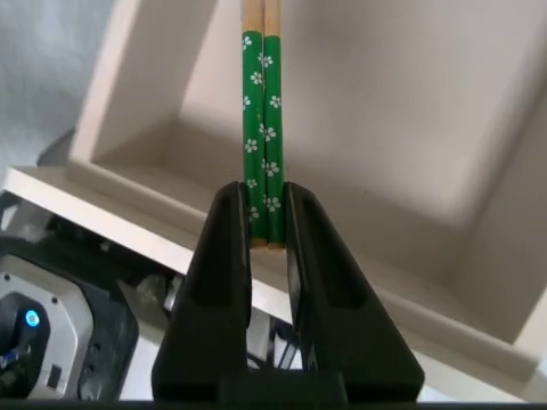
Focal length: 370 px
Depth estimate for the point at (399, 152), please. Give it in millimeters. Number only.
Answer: 396
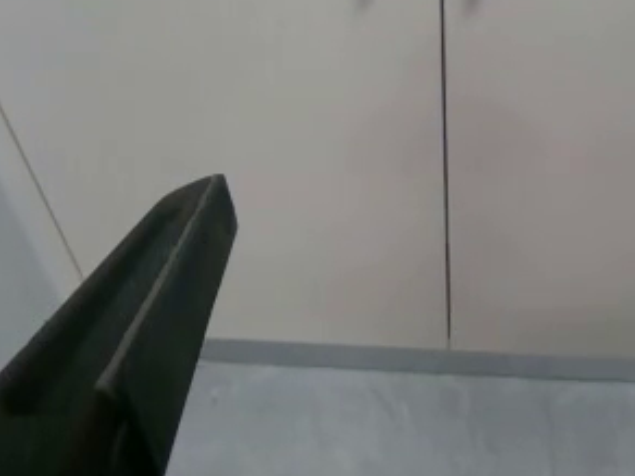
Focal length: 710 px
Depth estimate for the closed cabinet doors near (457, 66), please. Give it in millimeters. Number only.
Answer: 548
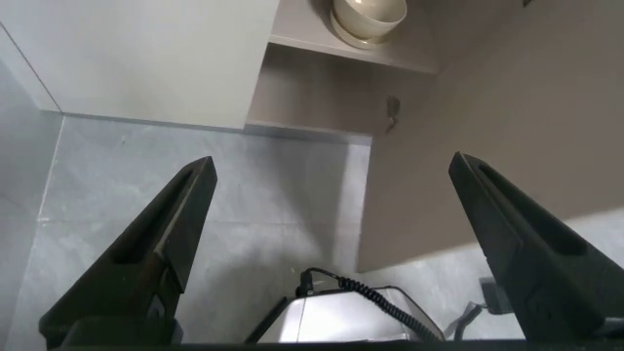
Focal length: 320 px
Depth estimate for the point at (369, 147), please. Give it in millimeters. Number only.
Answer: 1048
